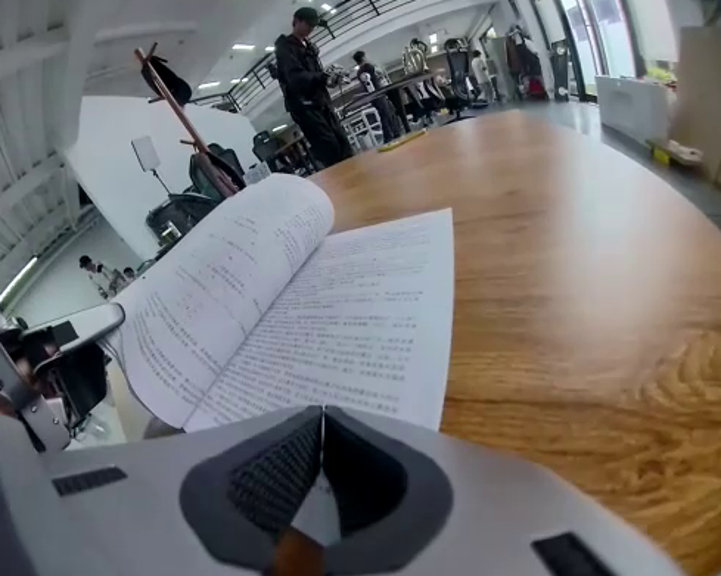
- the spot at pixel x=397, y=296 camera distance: 16.0 centimeters
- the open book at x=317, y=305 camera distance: 18.6 centimeters
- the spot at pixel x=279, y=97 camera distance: 414.8 centimeters
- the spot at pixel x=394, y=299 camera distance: 15.9 centimeters
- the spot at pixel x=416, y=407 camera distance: 10.0 centimeters
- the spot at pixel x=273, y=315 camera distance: 19.8 centimeters
